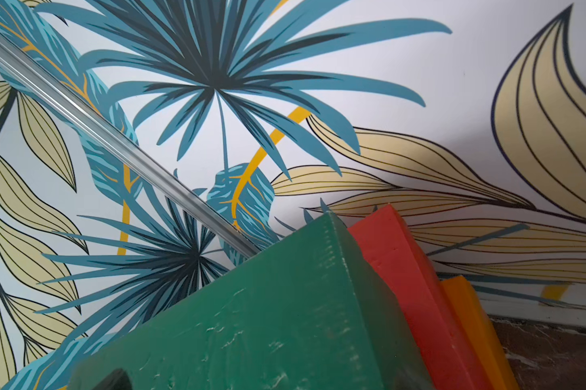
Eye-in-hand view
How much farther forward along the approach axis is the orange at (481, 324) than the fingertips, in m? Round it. 0.16 metres forward.
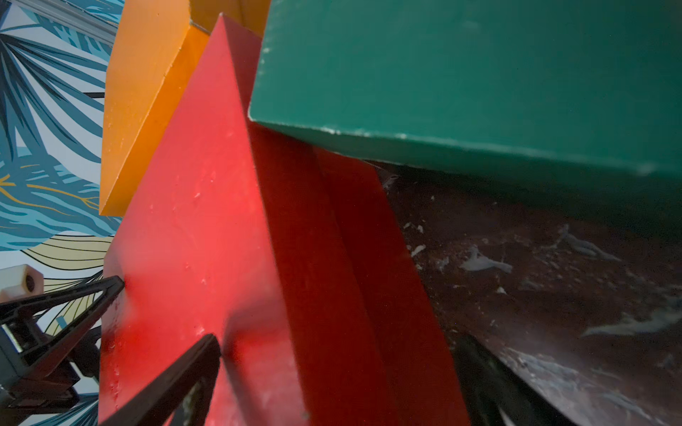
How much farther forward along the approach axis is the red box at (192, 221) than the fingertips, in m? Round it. 0.05 metres forward.
